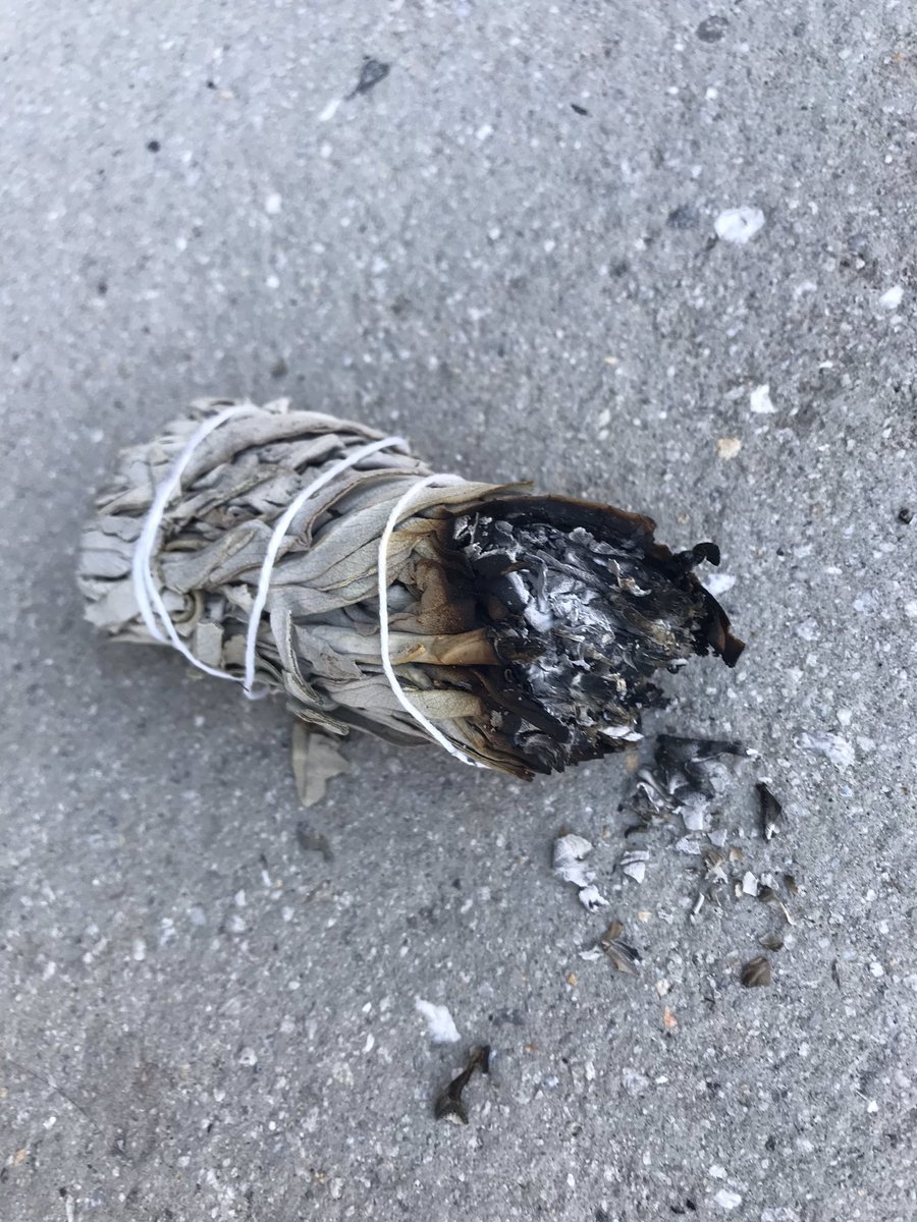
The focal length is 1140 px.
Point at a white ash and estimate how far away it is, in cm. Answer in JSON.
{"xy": [577, 869], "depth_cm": 16.6}
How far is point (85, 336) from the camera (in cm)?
18.3
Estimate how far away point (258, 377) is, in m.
0.18
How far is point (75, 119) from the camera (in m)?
0.18
